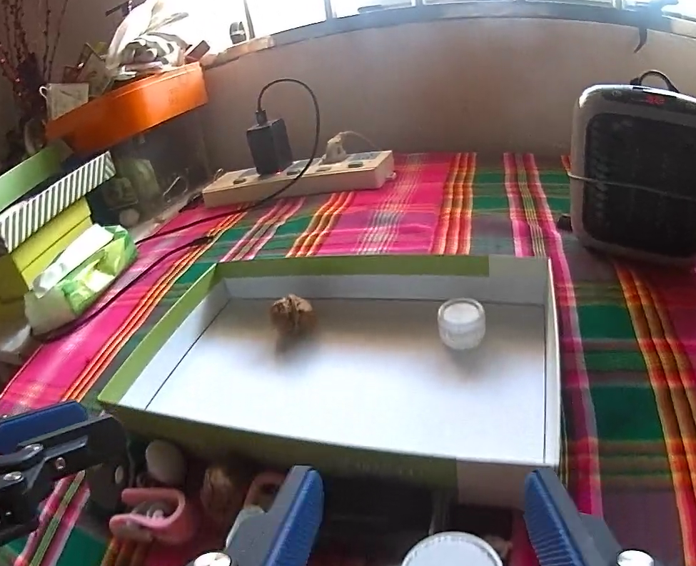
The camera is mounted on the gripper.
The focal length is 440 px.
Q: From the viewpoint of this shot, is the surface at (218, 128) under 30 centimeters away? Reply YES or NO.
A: NO
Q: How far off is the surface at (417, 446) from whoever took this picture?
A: 19.1 centimeters
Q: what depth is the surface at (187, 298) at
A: 29.9 centimeters
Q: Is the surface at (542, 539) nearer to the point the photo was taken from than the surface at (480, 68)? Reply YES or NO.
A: YES
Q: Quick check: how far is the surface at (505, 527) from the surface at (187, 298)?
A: 24.9 centimeters
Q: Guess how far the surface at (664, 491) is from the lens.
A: 13.7 centimeters
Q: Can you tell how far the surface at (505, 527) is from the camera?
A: 14.8 centimeters
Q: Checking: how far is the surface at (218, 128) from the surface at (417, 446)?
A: 68.6 centimeters
